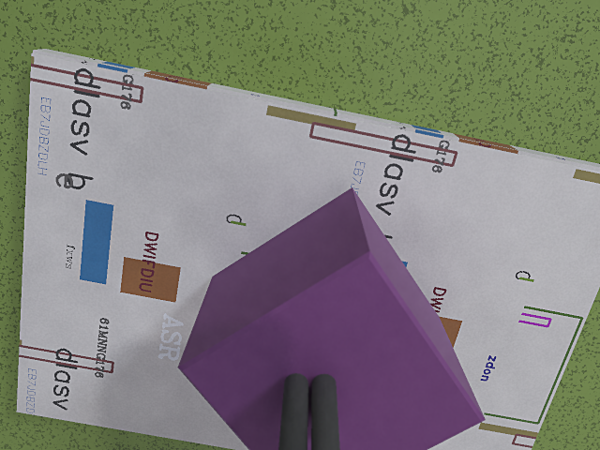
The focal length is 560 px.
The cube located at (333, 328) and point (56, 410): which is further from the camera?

point (56, 410)

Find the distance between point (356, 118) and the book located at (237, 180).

around 44 mm

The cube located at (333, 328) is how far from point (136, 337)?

around 98 mm

